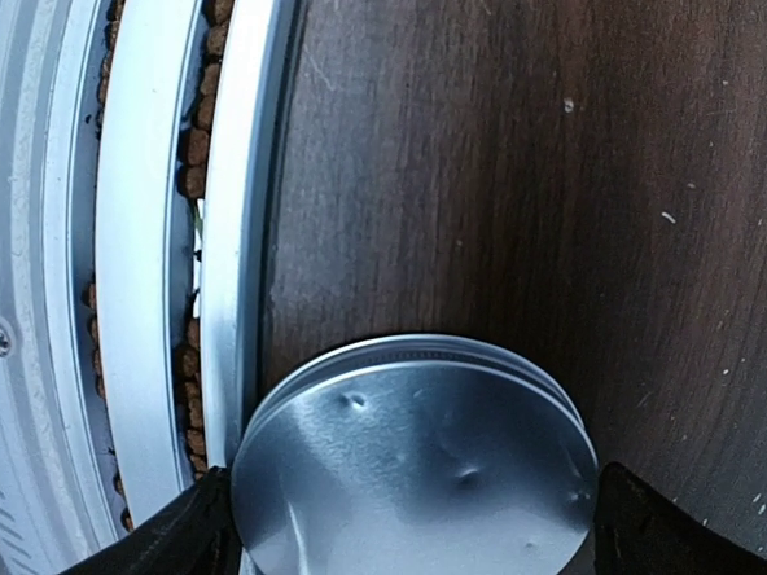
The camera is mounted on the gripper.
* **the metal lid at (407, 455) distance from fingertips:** 2.0 centimetres.
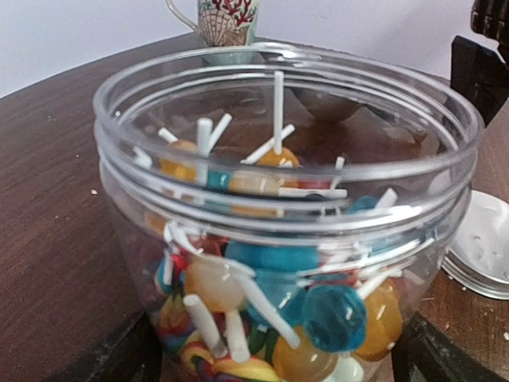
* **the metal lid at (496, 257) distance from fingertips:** 13.3 centimetres.
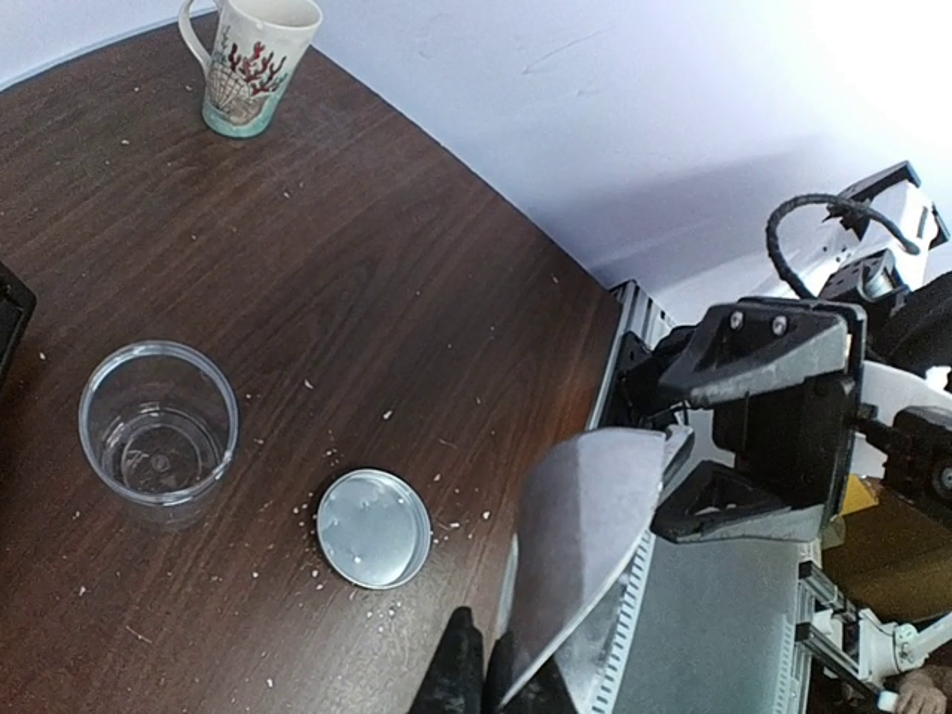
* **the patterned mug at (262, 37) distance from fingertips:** 45.0 centimetres.
